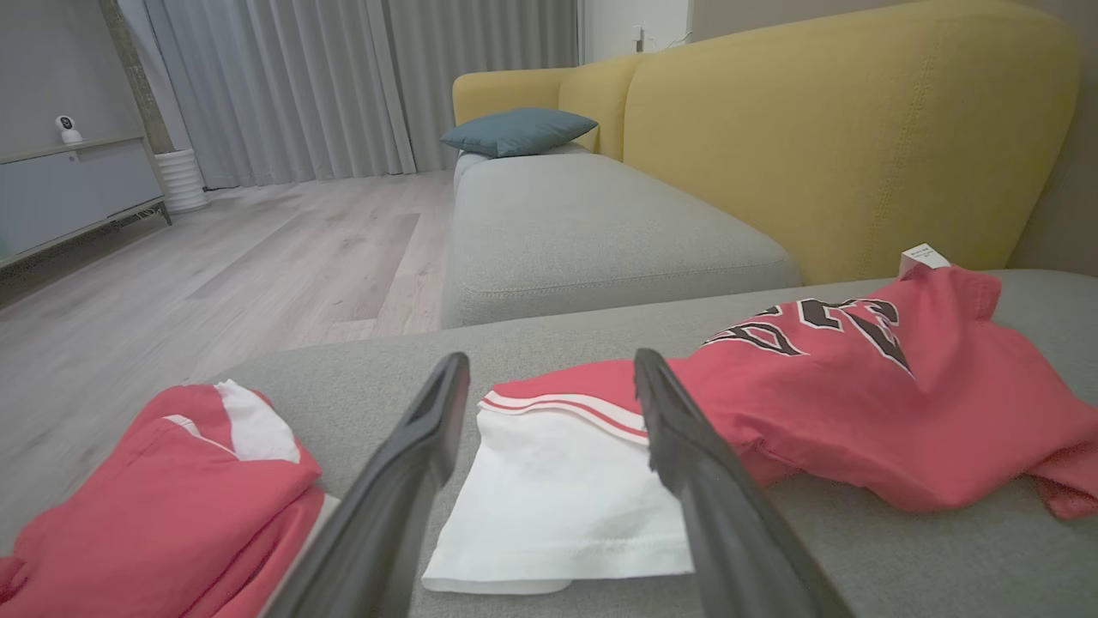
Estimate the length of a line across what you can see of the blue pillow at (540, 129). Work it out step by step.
Physical size ~ 65.8 cm
Opposite edges: (440, 139), (597, 124)
Size in the image = sqrt((597 - 440)**2 + (139 - 124)**2) = 158 px
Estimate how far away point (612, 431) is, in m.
0.228
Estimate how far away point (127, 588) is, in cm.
16.1
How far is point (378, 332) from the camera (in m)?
1.168
